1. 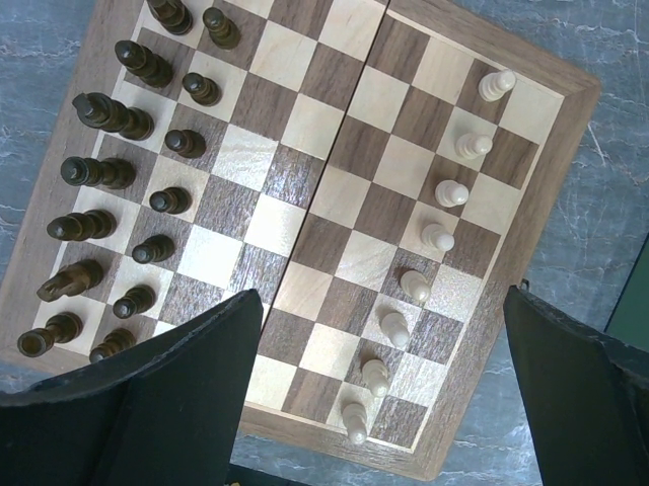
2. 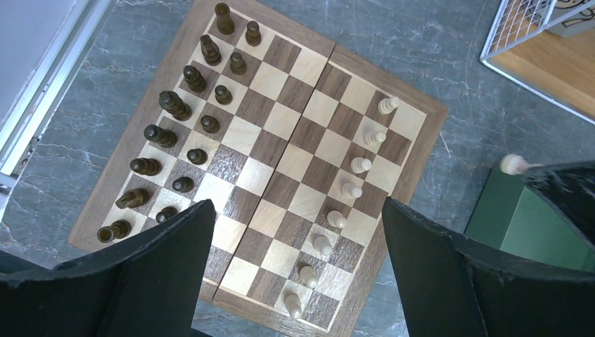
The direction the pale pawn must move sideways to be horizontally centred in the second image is left.
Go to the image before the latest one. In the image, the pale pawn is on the right.
